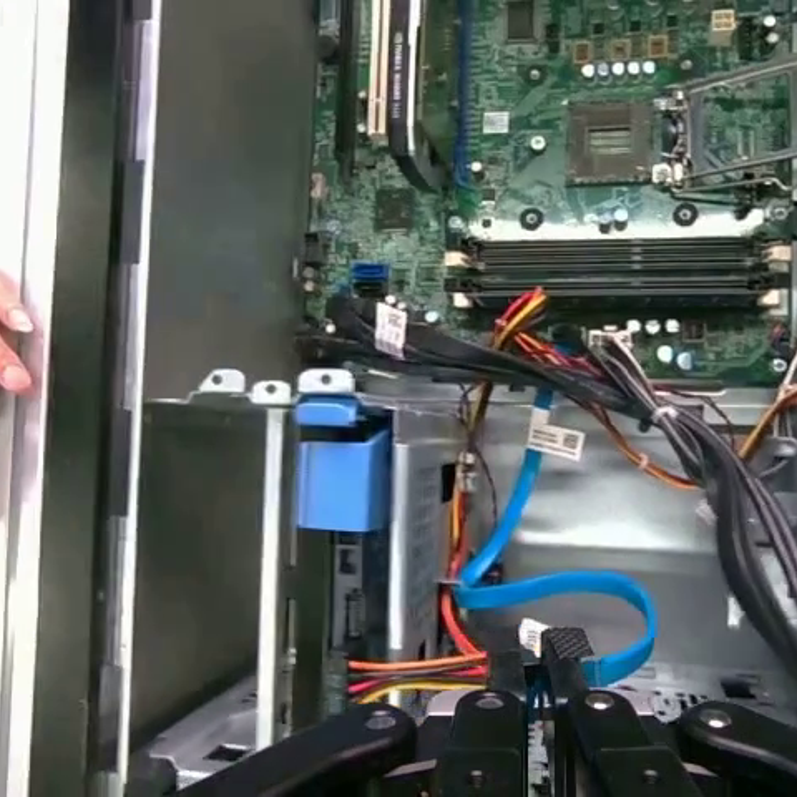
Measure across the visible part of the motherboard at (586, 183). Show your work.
Real span ≈ 24.2 cm
Opposite edges: (314, 166), (793, 196)
Apparent span = √((793 − 314)² + (196 − 166)²) = 480 px
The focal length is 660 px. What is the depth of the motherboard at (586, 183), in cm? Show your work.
Distance = focal length × real span / apparent span = 660 × 24.2 / 480 = 33.3 cm
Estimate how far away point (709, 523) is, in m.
0.324
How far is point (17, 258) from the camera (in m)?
0.405
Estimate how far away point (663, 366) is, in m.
0.316
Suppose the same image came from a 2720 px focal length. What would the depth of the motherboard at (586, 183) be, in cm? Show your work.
Distance = focal length × real span / apparent span = 2720 × 24.2 / 480 = 137.1 cm
